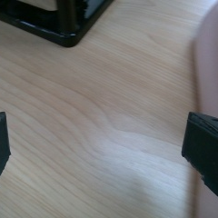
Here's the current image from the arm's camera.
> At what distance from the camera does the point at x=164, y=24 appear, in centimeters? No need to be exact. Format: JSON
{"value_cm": 23}
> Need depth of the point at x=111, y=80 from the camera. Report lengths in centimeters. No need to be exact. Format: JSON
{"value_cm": 19}
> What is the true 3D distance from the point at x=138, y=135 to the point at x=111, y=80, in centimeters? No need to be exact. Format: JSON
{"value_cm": 6}
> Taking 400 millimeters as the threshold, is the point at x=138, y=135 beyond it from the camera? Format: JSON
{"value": false}
